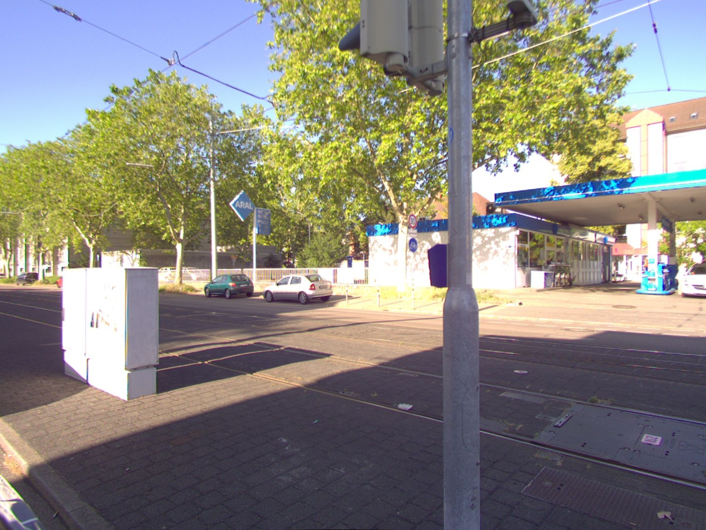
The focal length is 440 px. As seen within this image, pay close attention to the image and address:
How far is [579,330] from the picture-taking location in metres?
10.9

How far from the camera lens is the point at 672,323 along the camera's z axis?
495 inches

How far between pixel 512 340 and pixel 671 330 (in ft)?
18.0

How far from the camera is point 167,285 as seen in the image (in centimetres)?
3832

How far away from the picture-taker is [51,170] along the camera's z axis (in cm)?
3678

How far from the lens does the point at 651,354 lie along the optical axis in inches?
278

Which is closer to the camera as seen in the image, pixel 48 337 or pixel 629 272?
pixel 48 337

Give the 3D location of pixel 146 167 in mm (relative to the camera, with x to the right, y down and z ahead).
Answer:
(-14292, -6548, 30048)

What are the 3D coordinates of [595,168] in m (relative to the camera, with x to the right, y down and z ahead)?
(27.13, -10.49, 49.95)

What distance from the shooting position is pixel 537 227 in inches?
995

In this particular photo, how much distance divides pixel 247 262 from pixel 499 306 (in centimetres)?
3766

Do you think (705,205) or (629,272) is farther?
(629,272)

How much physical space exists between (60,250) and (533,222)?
53635mm

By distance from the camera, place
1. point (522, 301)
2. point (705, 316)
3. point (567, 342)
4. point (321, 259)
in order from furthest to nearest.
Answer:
point (321, 259)
point (522, 301)
point (705, 316)
point (567, 342)

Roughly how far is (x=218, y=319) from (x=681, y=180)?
1889cm

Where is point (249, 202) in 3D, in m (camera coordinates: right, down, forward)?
(-7.31, -4.31, 30.90)

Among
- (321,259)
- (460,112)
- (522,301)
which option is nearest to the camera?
(460,112)

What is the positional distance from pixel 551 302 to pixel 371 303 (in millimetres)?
7607

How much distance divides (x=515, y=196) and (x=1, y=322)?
21699 millimetres

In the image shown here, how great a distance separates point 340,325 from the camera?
36.3 ft

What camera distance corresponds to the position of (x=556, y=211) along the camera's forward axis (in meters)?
25.8

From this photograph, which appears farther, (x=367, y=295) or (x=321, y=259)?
(x=321, y=259)

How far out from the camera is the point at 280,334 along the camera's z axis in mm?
9488
